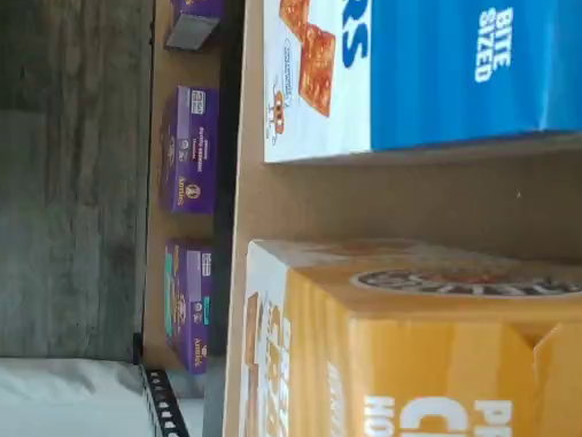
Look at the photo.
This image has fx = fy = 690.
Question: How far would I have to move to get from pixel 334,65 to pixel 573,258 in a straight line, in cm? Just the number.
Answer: 20.8

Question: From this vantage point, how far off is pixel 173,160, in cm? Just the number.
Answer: 77.8

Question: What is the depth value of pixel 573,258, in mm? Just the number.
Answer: 362

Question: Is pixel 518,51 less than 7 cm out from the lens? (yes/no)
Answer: no

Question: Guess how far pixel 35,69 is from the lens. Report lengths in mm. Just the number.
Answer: 974

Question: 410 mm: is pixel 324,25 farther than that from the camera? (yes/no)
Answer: no

